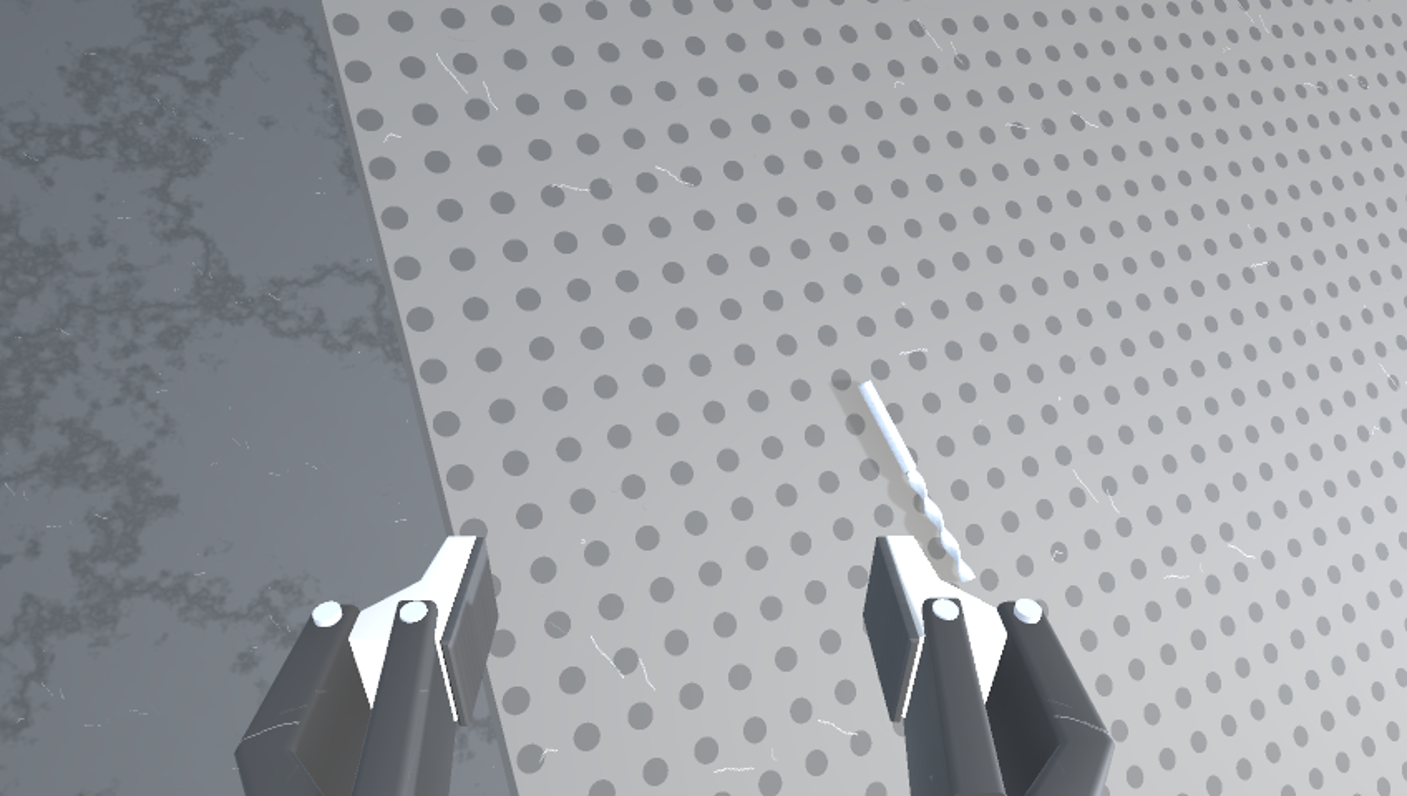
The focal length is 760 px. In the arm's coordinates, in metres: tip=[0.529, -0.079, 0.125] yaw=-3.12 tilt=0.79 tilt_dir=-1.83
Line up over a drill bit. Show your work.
Drill bit: pixel (913, 475)
Going straight down, the gripper lands at: (629, 572)
Error right in the picture: about 0.091 m
Error up in the picture: about 0.030 m
Picture right, in the arm's axes = (cos(yaw), sin(yaw)) = (cos(-3.12), sin(-3.12)) = (-1.000, -0.022)
Picture up, in the arm's axes = (-sin(yaw), cos(yaw)) = (0.022, -1.000)
Move = error right * picture right + error up * picture up = 0.091 * (-1.000, -0.022) + 0.030 * (0.022, -1.000) = (-0.090, -0.032) m
Target = tip + move = (0.529, -0.079) + (-0.090, -0.032) = (0.439, -0.111) m
Distance to move = sqrt((-0.090)^2 + (-0.032)^2) = 0.096 m
Lined up before moving (within 0.02 m)? 0.096 >= 0.02, so no
